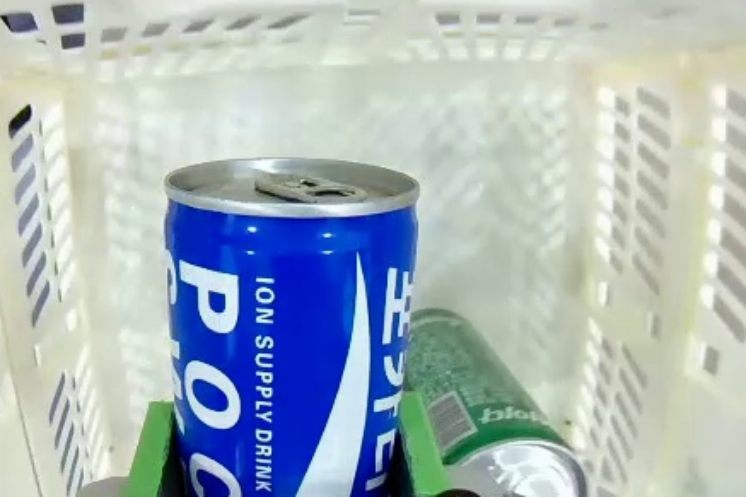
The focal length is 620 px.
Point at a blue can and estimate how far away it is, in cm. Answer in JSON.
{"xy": [291, 250], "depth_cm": 10.3}
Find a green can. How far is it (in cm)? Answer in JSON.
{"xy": [490, 432], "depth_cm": 16.5}
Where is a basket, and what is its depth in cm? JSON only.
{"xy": [5, 99], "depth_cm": 18.9}
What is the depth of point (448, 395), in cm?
19.1
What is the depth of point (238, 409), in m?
0.113
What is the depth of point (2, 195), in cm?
18.9
